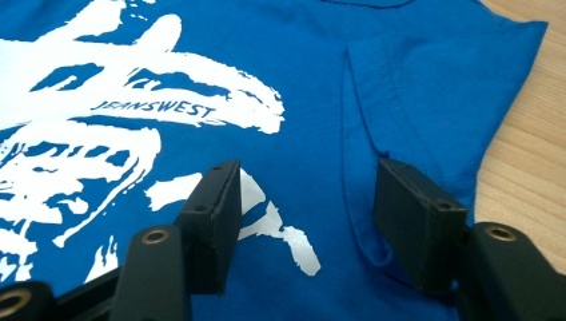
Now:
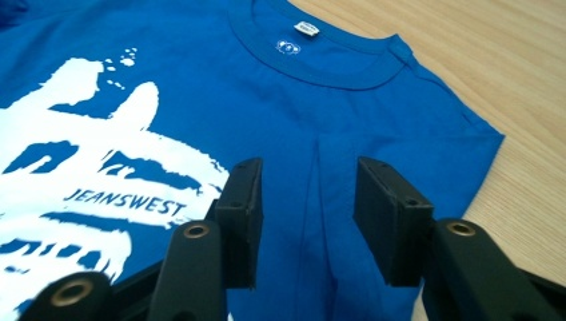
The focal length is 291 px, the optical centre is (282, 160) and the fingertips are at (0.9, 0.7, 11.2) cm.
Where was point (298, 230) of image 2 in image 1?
[336, 124]
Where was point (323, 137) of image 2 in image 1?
[351, 44]
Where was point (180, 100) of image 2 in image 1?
[203, 26]
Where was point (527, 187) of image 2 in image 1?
out of view
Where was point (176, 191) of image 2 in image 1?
[205, 98]
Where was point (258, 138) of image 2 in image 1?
[284, 51]
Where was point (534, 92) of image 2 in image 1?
out of view
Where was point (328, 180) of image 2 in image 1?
[363, 78]
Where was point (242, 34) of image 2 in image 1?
out of view
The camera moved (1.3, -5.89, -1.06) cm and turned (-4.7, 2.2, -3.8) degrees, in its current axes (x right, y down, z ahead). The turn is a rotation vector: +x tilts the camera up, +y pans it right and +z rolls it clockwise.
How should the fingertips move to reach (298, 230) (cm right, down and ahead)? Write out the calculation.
Same point in image 1: (336, 124)
Lens distortion: small
Corrected for the turn = (336, 124) rotated by (4.7, -2.2, 3.8) degrees = (328, 103)
Parallax in y = 103 - 230 = -127 px
Pixels from centre = 103 - 160 = -57 px
Depth = (focal length · move down - pixels from centre · move ahead) / parallax = (291 · (-5.89) - (-57) · (-1.06)) / (-127) = (-1713.99 - 60.42) / (-127) = -1774.41 / (-127) = 14.0 cm
Right of the camera = (x - centre x) · depth / focal length = (298 - 282) · 14.0 / 291 = 0.8 cm
Down from the camera = (y - centre y) · depth / focal length = (230 - 160) · 14.0 / 291 = 3.4 cm
From the fingertips = (right, down, depth) - fingertips = (0.8, 3.4, 14.0) - (0.9, 0.7, 11.2) = (-0.1, 2.7, 2.8) cm
Would the fingertips close on that exact spot? no
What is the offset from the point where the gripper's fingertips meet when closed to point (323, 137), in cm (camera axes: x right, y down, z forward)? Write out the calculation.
Same point in image 1: (351, 44)
Lens distortion: small
Corrected for the turn = (351, 44) rotated by (4.7, -2.2, 3.8) degrees = (350, 21)
Parallax in y = 21 - 137 = -116 px
Pixels from centre = 21 - 160 = -139 px
Depth = (focal length · move down - pixels from centre · move ahead) / parallax = (291 · (-5.89) - (-139) · (-1.06)) / (-116) = (-1713.99 - 147.34) / (-116) = -1861.33 / (-116) = 16.0 cm
Right of the camera = (x - centre x) · depth / focal length = (323 - 282) · 16.0 / 291 = 2.3 cm
Down from the camera = (y - centre y) · depth / focal length = (137 - 160) · 16.0 / 291 = -1.3 cm
From the fingertips = (right, down, depth) - fingertips = (2.3, -1.3, 16.0) - (0.9, 0.7, 11.2) = (1.4, -2.0, 4.8) cm
Would the fingertips close on that exact spot? no
